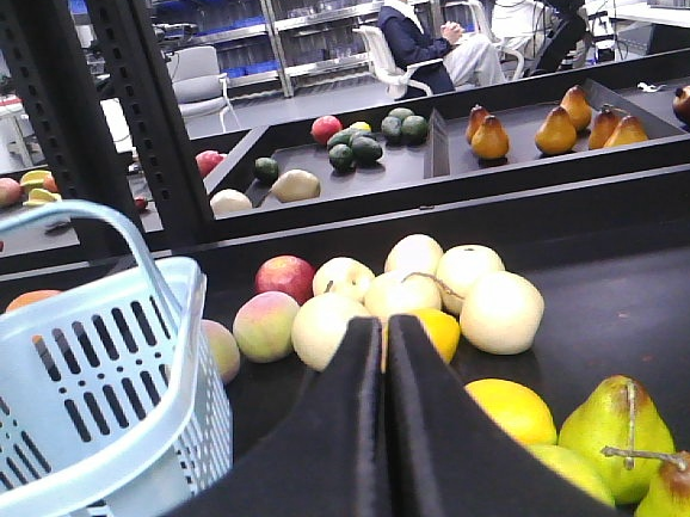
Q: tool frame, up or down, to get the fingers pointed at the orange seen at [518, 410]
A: Down
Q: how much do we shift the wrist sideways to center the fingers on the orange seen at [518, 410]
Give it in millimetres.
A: Right by 104 millimetres
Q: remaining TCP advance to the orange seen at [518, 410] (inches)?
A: 10.0 inches
